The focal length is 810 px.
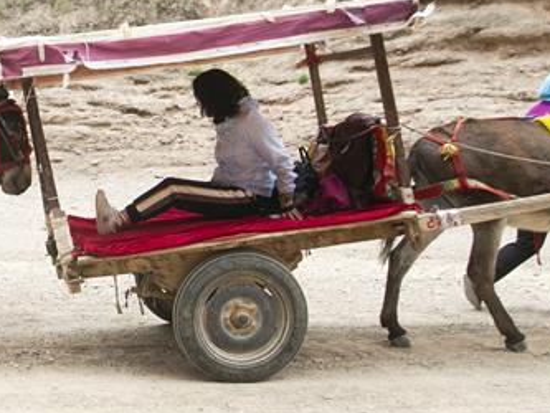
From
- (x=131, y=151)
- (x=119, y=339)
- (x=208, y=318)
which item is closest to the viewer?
(x=208, y=318)

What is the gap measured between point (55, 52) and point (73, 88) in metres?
11.0

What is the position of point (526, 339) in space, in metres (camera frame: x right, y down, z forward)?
(1.70, 0.91, 6.30)

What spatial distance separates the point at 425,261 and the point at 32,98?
526 cm

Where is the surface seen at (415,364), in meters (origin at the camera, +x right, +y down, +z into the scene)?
(0.86, 1.00, 5.63)

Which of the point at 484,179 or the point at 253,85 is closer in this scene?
the point at 484,179

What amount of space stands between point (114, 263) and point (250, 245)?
828 mm

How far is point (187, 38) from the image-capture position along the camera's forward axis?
15.6 feet

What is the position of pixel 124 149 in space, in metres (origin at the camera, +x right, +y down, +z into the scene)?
(-2.65, -1.00, 14.16)

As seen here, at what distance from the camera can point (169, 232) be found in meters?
5.08

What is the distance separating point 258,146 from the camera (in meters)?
5.22

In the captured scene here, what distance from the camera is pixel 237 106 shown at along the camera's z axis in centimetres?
524

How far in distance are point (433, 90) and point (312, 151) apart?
9383mm

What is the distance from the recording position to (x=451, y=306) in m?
7.38

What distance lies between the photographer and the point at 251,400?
4.71 meters

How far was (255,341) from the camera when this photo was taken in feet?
16.6

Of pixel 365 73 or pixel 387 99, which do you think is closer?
pixel 387 99

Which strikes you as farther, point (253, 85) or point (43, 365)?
point (253, 85)

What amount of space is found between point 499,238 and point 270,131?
6.51 ft

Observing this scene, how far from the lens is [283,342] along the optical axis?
5073 mm

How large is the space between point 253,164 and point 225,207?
1.11 ft

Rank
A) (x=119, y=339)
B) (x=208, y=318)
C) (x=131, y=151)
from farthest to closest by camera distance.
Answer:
(x=131, y=151), (x=119, y=339), (x=208, y=318)

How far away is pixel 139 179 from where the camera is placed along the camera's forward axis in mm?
13140
